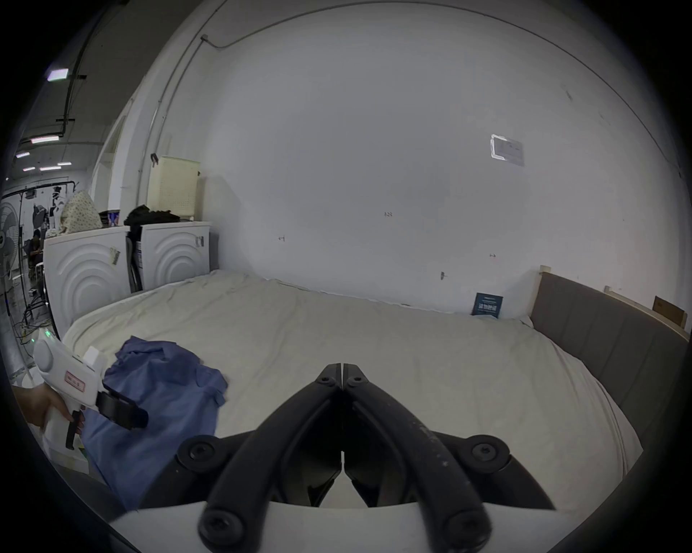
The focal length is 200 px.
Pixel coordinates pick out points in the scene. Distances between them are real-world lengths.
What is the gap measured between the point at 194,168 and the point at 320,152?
1.056 m

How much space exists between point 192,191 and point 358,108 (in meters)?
1.357

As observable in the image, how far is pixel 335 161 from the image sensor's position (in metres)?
1.053

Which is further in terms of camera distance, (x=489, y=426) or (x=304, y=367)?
(x=304, y=367)

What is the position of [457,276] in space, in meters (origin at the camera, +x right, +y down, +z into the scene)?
(0.597, -0.002, 1.001)

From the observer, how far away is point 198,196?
141.1cm

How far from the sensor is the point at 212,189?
53.11 inches

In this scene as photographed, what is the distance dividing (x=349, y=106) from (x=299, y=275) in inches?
43.68

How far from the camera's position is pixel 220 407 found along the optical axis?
0.299 metres

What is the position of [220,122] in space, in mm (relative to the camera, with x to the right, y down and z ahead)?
(-1100, -1344, 1219)

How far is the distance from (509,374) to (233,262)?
170.1 cm

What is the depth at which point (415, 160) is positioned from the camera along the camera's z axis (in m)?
0.939

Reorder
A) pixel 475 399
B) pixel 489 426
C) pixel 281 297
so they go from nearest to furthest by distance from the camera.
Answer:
1. pixel 489 426
2. pixel 475 399
3. pixel 281 297

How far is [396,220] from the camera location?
1.036 meters

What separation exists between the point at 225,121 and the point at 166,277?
1355 millimetres

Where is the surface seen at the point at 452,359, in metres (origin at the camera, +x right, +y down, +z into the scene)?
(0.326, 0.251, 0.541)

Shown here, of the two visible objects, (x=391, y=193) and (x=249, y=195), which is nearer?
(x=391, y=193)

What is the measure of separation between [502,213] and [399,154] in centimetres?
65.4

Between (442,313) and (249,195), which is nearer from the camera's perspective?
(442,313)

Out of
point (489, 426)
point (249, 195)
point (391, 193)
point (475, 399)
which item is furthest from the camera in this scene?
point (249, 195)

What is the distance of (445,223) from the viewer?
96.8 centimetres

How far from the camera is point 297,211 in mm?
1177

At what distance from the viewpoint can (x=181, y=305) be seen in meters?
0.660
